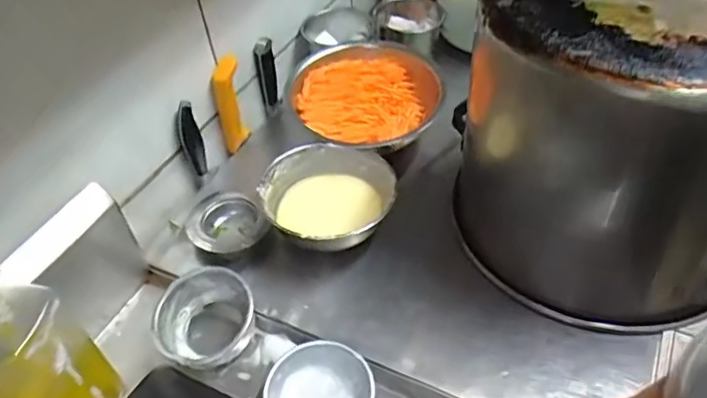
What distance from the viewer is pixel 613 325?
617mm

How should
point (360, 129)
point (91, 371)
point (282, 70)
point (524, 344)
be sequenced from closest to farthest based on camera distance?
point (91, 371)
point (524, 344)
point (360, 129)
point (282, 70)

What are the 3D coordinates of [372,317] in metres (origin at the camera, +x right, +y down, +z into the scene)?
(0.022, 0.134, 0.650)

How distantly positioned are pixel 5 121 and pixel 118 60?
14.3cm

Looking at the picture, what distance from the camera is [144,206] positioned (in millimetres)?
756

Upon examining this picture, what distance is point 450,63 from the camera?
0.968 meters

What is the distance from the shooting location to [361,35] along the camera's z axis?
0.989 meters

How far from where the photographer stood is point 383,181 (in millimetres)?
735

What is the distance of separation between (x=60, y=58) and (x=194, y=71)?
0.523 ft

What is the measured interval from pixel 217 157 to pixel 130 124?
0.485 feet

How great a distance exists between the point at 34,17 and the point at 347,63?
1.376 ft

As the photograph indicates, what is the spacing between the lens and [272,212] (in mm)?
720

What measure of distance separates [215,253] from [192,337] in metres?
0.103

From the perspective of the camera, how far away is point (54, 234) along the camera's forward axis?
2.062ft

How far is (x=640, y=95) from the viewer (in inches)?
17.56

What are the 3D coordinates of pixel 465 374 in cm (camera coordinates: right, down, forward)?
(11.7, 18.3, 60.0)

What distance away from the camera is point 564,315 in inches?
24.93

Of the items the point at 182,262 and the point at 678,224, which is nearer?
the point at 678,224

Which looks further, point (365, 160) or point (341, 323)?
point (365, 160)

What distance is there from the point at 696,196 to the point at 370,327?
0.356 metres

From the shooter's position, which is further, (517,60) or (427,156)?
(427,156)

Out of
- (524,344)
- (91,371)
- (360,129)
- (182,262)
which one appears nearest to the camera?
(91,371)

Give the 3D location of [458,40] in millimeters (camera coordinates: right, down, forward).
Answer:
(185, -277, 1005)
